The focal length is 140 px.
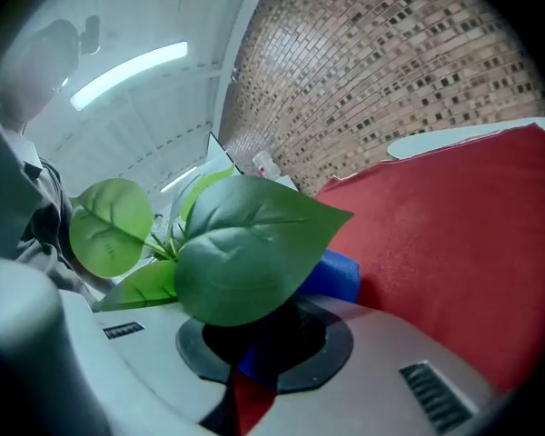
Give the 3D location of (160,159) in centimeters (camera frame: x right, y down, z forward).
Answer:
(-282.2, -147.7, 271.0)

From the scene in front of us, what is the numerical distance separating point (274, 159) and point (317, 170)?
82.5 centimetres

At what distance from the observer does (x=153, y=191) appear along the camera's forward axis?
12.595 feet

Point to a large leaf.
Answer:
(243, 247)

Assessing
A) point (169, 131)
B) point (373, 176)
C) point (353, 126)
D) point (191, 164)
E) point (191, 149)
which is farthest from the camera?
point (191, 164)

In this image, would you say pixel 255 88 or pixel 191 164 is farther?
pixel 191 164

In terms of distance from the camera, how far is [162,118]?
1858 mm

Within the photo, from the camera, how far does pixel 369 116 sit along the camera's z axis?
88.1 cm

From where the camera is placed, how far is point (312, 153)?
5.299 feet

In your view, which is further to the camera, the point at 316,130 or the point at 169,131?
the point at 169,131

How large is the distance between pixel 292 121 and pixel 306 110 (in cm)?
26.7

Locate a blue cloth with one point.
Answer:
(337,277)

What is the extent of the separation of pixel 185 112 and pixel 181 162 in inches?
78.94

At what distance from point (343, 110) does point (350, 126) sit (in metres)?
0.165

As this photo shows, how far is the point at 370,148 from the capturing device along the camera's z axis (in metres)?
1.064

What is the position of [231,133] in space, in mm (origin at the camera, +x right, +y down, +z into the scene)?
(-887, -1823, 2624)

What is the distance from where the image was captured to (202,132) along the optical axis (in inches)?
118.57

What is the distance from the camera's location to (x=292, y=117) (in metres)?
1.438

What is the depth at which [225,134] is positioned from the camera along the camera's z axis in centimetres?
280.0
